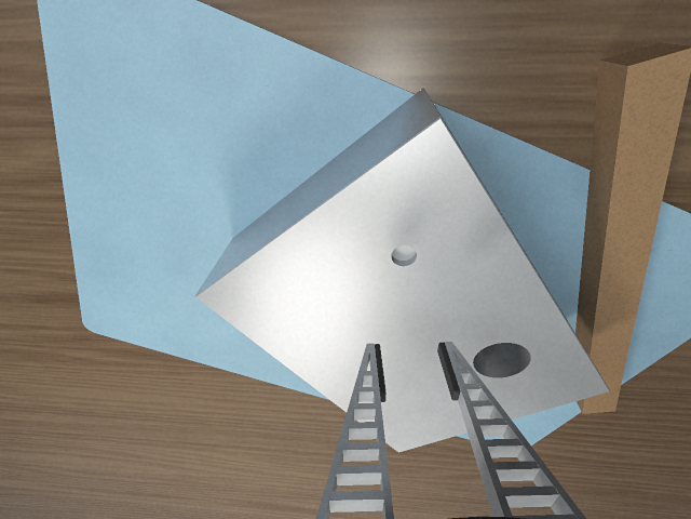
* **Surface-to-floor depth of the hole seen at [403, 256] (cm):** 0.4cm
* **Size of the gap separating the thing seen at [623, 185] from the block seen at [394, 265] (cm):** 0.7cm
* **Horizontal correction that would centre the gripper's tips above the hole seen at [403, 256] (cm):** 2.4cm
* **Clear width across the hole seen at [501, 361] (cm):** 2.9cm
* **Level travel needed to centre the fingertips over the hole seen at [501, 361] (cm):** 7.0cm
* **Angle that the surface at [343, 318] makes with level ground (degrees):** 0°
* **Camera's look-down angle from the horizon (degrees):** 54°
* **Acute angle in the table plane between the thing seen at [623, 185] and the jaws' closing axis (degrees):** 74°
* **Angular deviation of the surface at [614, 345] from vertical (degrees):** 90°
